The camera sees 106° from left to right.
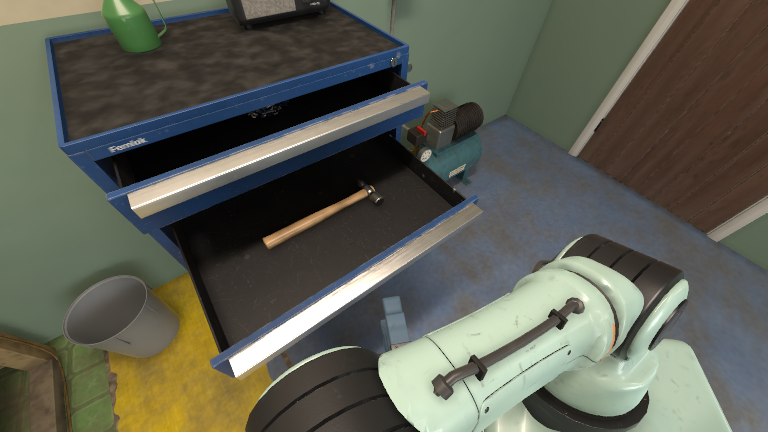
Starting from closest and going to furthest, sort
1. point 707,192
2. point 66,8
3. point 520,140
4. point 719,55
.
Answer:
point 66,8 → point 719,55 → point 707,192 → point 520,140

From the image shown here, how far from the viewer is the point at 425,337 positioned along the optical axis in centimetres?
20.9

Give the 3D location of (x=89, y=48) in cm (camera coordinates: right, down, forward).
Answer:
(-65.4, -37.2, 64.6)

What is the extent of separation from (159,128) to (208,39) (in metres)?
0.35

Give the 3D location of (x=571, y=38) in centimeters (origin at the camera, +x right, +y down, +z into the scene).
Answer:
(109.8, -103.9, 170.3)

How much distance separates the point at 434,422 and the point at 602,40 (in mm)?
2139

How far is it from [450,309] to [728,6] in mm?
1723

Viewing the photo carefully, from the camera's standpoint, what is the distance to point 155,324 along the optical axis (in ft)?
3.46

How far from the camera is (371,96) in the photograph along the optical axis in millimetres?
769

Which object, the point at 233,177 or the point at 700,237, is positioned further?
the point at 700,237

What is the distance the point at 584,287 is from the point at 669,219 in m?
2.05

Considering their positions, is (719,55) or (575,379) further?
(719,55)

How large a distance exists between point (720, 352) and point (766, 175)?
0.84 meters

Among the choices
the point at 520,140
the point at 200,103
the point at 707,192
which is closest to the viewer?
the point at 200,103

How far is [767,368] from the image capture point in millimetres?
1193

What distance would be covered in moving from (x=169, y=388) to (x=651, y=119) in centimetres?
257.5

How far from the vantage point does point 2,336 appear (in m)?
0.95

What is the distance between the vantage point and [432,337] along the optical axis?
0.20 meters

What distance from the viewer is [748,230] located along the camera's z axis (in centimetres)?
147.1

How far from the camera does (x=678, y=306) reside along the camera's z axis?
270 mm

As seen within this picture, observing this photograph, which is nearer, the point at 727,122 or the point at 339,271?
the point at 339,271

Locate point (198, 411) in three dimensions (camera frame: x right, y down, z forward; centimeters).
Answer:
(-65.8, 69.3, 103.1)

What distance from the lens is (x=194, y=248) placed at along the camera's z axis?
680mm
